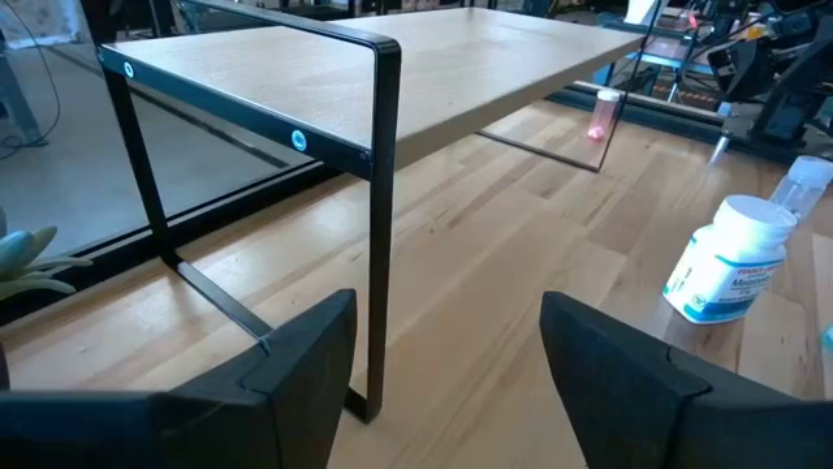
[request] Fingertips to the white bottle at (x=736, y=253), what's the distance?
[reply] about 236mm
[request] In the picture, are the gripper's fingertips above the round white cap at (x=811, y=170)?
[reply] no
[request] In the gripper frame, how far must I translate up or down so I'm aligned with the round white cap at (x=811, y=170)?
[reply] up 16mm
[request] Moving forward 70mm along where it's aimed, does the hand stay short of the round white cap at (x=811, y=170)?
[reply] yes
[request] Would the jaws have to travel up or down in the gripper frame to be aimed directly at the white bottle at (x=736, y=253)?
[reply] down
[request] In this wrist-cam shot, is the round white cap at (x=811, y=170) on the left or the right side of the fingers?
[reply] right
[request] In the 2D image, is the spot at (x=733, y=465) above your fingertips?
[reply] no
